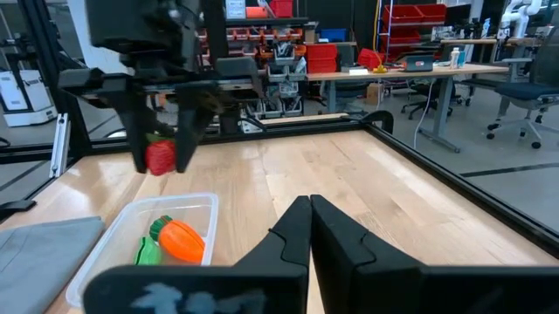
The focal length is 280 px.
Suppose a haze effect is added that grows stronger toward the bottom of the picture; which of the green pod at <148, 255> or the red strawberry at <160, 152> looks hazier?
the green pod
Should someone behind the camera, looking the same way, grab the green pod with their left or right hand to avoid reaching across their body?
left
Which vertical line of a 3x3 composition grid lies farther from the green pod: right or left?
right
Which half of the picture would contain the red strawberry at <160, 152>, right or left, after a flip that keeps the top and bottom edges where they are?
right
